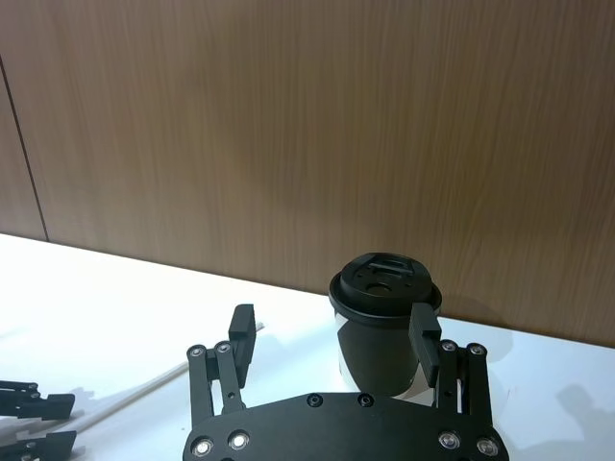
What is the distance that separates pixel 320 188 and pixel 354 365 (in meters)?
0.203

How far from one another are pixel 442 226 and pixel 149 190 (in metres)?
0.377

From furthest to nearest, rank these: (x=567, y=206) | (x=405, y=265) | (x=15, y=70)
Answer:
(x=15, y=70) → (x=567, y=206) → (x=405, y=265)

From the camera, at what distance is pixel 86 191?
54.7 cm

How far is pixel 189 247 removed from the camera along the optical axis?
52.3cm

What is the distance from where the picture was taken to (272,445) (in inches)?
4.11

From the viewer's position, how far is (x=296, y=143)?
41.9cm

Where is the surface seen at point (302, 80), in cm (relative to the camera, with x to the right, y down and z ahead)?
(-0.7, -15.7, 39.2)

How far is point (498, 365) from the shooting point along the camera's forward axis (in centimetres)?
36.3

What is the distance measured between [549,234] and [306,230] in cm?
25.6

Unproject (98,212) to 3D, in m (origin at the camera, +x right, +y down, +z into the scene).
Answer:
(-0.311, -0.027, 0.555)

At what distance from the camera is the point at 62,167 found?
543mm

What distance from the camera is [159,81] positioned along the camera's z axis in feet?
1.456

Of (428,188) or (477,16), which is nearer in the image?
(477,16)

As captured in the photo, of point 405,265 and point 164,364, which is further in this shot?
point 164,364

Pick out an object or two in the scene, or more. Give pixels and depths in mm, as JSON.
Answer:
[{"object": "cup", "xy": [379, 327], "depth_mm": 268}]

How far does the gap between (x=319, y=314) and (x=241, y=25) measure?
1.068 ft

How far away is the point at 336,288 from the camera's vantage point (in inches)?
12.05
